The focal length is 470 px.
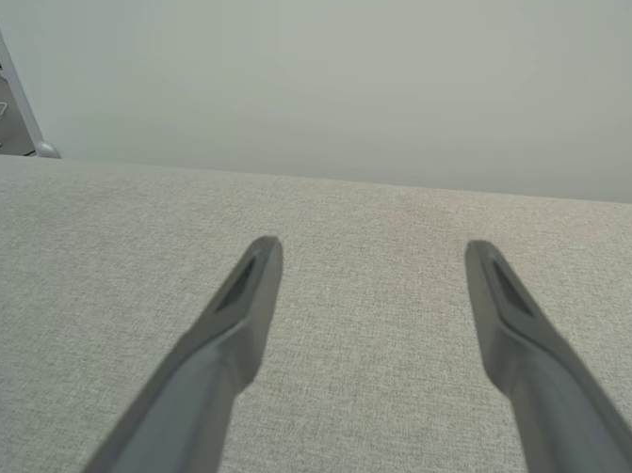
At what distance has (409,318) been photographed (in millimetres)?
286

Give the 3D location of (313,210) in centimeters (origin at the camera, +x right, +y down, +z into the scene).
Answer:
(-0.2, -2.3, 39.6)

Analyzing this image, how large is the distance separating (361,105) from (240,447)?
17.97 inches

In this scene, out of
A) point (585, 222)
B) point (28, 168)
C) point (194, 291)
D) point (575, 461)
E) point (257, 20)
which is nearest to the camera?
point (575, 461)

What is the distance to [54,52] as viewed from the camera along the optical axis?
688 millimetres

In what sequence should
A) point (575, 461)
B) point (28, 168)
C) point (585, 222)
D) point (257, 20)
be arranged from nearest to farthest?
point (575, 461), point (585, 222), point (28, 168), point (257, 20)

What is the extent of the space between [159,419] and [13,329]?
11.13 inches

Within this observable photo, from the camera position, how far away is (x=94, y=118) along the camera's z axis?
74.1 centimetres

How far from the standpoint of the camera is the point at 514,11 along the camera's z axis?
18.36 inches

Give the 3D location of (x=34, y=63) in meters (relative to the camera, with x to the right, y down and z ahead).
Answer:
(-0.426, -0.263, 0.714)

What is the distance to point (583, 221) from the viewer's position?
370 mm

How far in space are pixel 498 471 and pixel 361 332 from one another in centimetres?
10.2

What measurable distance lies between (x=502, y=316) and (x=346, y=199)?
332 mm

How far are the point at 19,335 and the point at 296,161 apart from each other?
17.32 inches

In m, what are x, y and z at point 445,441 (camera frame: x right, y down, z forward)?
(0.062, 0.099, 0.224)

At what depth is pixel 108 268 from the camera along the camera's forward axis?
13.38 inches

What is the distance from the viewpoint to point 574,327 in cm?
27.5

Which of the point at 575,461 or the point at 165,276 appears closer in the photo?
the point at 575,461

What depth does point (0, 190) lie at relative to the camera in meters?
0.447

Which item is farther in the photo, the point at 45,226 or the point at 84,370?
the point at 45,226

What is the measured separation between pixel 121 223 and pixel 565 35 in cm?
47.9

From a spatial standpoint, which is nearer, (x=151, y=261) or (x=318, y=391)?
(x=318, y=391)

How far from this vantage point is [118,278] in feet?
1.084
